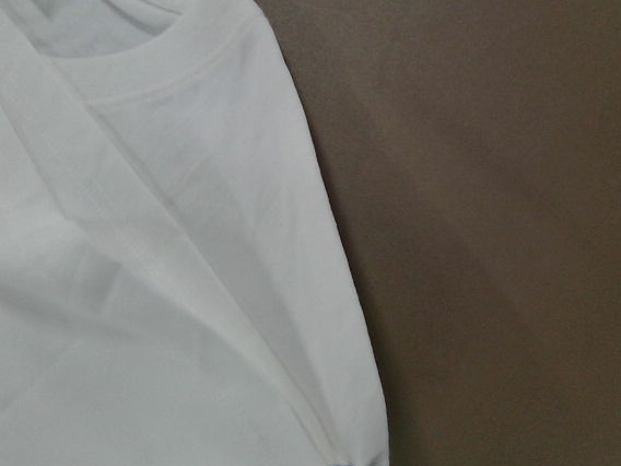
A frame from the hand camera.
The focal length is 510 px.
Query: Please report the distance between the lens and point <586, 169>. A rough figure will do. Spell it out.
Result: one hundred eighty-two millimetres
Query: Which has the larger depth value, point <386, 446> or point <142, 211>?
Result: point <142, 211>
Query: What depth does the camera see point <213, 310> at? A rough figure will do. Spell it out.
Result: two hundred two millimetres
